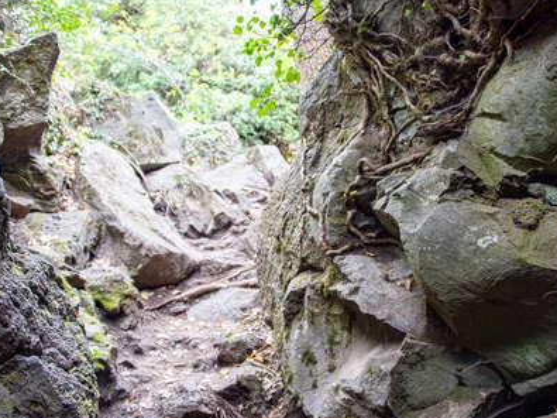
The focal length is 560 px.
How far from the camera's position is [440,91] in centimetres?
415

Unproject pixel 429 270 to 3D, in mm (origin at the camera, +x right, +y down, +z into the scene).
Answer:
(903, 368, 3306)

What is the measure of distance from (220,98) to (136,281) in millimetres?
8349

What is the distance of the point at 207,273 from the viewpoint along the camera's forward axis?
820cm

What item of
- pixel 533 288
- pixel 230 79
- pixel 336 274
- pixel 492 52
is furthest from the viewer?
pixel 230 79

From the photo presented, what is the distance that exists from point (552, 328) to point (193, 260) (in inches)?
228

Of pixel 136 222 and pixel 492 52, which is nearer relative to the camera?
pixel 492 52

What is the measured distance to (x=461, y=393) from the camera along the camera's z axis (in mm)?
3322

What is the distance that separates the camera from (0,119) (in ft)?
22.2

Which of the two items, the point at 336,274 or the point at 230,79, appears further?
the point at 230,79

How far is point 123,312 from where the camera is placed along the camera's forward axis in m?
6.55

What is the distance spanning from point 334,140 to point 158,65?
10.8 meters

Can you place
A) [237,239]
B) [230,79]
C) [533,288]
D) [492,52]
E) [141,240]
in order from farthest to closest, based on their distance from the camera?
[230,79] > [237,239] > [141,240] > [492,52] > [533,288]

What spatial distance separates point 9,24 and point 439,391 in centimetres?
789

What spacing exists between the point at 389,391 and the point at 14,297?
2396 mm

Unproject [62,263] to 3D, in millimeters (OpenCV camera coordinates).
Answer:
(-2347, 594, 6135)

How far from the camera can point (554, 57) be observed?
321cm

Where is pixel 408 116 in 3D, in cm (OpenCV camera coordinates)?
(103, -73, 443)

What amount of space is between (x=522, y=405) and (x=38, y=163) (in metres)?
6.40

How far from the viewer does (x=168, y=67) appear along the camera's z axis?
50.6ft

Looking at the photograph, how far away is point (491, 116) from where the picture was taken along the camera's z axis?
11.6ft

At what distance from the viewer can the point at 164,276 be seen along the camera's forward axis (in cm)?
766
